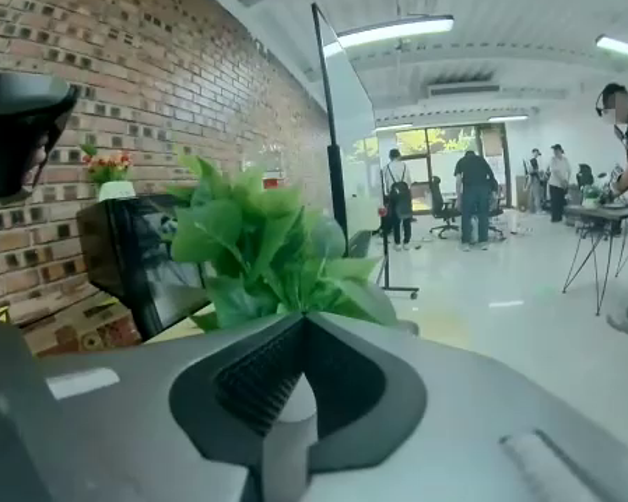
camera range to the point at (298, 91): 2.12 metres
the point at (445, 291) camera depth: 1.76 metres
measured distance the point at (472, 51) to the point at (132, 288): 4.11 metres
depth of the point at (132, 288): 0.38 metres
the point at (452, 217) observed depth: 3.46 metres
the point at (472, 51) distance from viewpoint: 1.72 metres
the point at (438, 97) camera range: 2.88 metres
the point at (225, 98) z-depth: 1.05 metres
